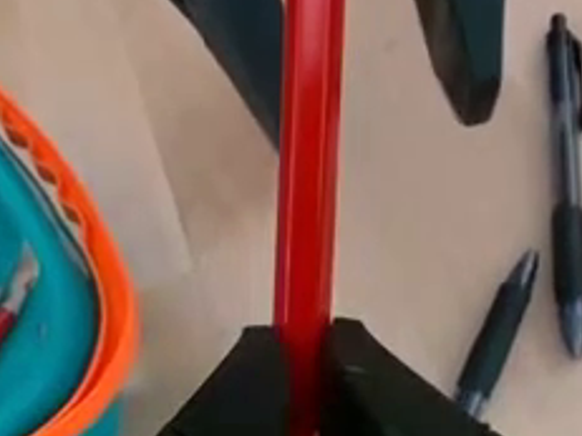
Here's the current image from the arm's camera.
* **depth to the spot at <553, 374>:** 0.27 metres
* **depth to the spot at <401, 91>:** 0.33 metres
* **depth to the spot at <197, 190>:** 0.33 metres
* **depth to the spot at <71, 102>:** 0.36 metres
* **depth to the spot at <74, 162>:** 0.34 metres
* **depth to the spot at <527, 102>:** 0.32 metres
